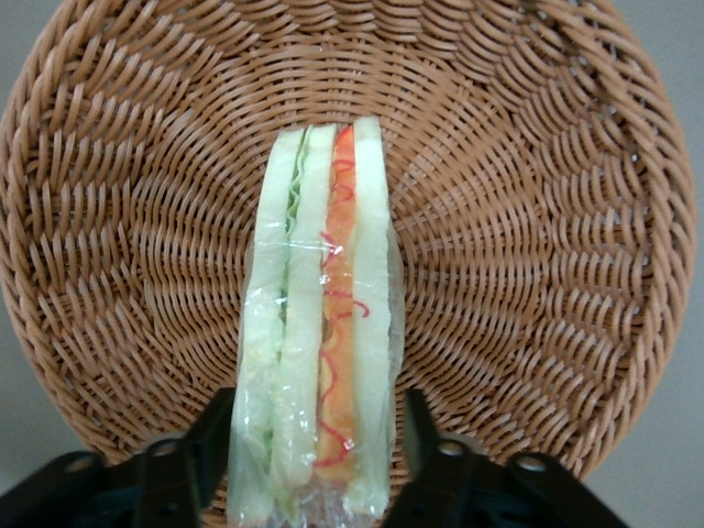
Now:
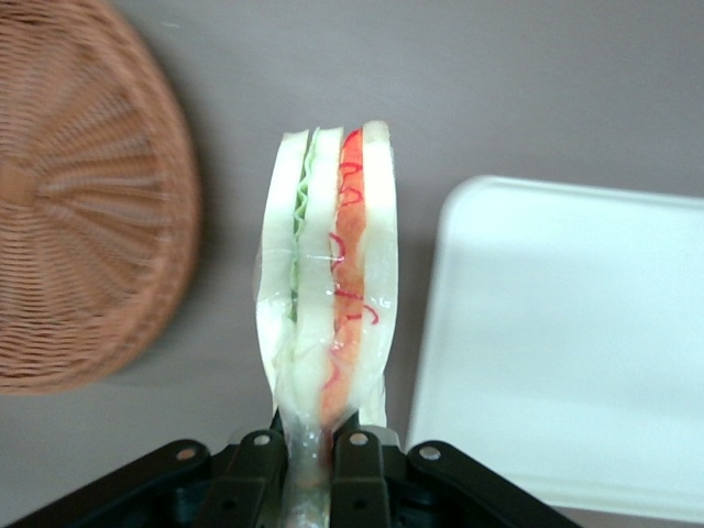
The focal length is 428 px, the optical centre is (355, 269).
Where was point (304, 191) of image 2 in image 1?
moved
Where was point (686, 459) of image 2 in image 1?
out of view
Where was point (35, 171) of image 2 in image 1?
hidden
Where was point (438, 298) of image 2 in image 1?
out of view
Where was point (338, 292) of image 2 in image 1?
moved
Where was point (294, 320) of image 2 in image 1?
moved
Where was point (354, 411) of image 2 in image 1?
moved
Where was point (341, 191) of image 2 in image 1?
moved
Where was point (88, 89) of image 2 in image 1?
[501, 197]
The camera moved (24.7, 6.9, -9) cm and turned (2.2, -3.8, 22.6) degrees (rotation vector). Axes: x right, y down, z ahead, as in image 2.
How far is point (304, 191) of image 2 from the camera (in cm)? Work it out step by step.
In image 1: it moved, so can't triangulate
Depth ≈ 15.7 cm
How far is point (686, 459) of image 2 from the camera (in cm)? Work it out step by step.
In image 1: out of view, so can't triangulate
Depth ≈ 35.8 cm
